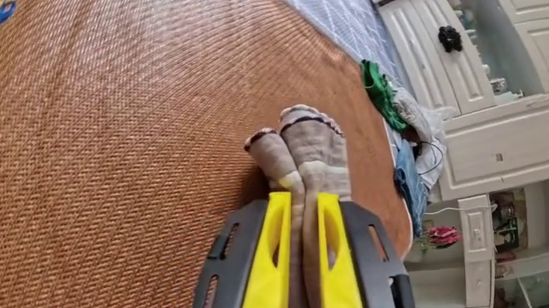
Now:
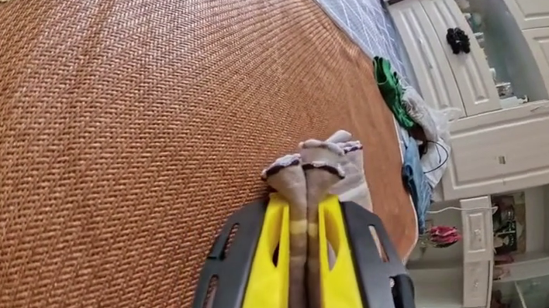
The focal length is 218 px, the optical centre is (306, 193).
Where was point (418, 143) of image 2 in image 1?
[412, 145]
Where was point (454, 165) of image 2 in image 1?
[450, 164]
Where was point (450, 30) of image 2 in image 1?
[441, 29]
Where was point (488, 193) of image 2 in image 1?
[487, 192]
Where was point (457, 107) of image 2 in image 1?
[451, 106]
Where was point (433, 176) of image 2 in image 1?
[429, 177]
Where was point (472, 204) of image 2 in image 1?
[470, 204]
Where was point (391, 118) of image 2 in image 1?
[381, 121]
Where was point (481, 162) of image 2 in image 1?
[475, 158]
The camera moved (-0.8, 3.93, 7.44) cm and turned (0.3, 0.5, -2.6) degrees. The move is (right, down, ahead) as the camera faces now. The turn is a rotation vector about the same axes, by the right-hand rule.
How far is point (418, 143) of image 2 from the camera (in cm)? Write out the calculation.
Match in image 1: (412, 145)
Lens distortion: too large to triangulate
Depth ≈ 138.6 cm
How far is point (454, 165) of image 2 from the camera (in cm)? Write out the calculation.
Match in image 1: (450, 164)
Lens distortion: too large to triangulate
Depth ≈ 169.1 cm
